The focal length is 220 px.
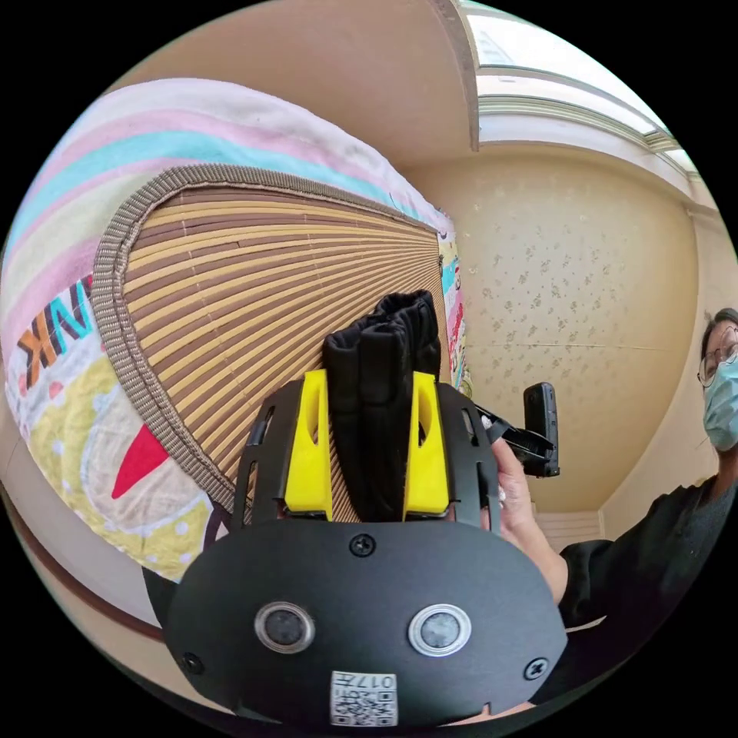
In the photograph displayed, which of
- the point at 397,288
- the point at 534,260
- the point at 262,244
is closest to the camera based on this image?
the point at 262,244

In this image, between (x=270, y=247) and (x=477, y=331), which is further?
(x=477, y=331)

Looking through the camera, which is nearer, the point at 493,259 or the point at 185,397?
the point at 185,397

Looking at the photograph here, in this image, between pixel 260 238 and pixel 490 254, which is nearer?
pixel 260 238

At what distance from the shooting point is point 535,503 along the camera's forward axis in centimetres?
214.0

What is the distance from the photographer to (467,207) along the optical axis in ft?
3.587

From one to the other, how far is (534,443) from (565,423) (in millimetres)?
2179

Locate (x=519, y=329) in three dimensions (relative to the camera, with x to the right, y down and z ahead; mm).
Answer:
(1099, -355, 1386)

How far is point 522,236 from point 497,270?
12.11 inches

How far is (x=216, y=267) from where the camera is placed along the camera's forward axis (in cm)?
8.9

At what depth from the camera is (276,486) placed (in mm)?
65

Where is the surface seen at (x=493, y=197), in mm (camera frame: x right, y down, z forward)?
(788, -1158, 982)

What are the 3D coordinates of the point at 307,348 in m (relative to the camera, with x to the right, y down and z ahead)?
(-0.050, -0.022, 0.164)

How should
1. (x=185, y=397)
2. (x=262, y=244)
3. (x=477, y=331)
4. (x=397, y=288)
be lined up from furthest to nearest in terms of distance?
1. (x=477, y=331)
2. (x=397, y=288)
3. (x=262, y=244)
4. (x=185, y=397)

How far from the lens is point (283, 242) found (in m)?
0.128

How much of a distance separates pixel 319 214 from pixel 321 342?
0.116m

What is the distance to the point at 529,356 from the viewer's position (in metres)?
1.448

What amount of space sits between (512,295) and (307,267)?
1.621 metres

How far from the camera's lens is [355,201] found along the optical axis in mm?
196

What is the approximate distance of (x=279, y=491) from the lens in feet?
0.209

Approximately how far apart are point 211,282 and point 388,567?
13.9 cm

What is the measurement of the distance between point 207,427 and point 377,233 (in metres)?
0.293

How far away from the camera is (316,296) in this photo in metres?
0.167
